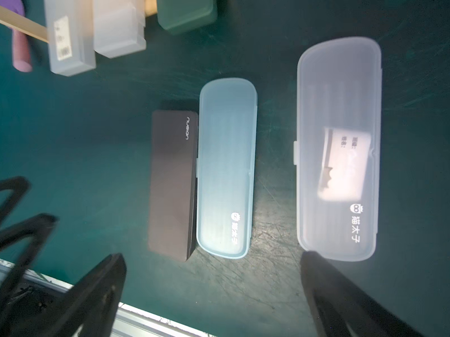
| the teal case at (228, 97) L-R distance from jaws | right: 0.9 in |
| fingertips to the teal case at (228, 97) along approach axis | 7.2 in |
